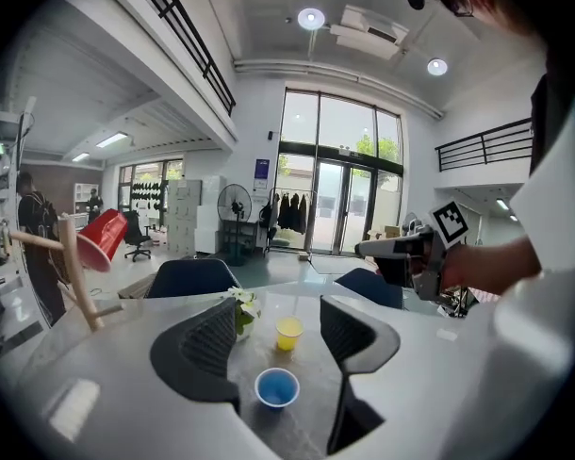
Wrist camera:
(1) Give me the depth of the surface at 386,216. No need to be exact.
Solution: Roughly 3.6 metres from the viewpoint.
(2) Estimate how far from the lens the surface at 322,101 is. No need to be exact.
Solution: I'd estimate 3.0 metres.
(3) please estimate depth for the surface at 354,204
No need to be exact.
Solution: I'd say 3.5 metres.
(4) Compute the depth of the surface at 341,266 in camera coordinates. No need to be exact.
Solution: Its depth is about 3.0 metres.
(5) how far away is the surface at 222,253 from the camera in this shot
No need to be exact.
Solution: The depth is 2.9 metres.
(6) How far do you reckon the surface at 322,101 is from the surface at 222,253? No need to be exact.
Solution: Roughly 4.7 metres in a straight line.
(7) Taking 8 metres as the threshold, is the surface at 344,205 beyond it from the camera? Reply YES or NO.
Solution: NO.
(8) Would you say the surface at 188,139 sits under 6 metres away from the camera? Reply YES or NO.
Solution: YES.
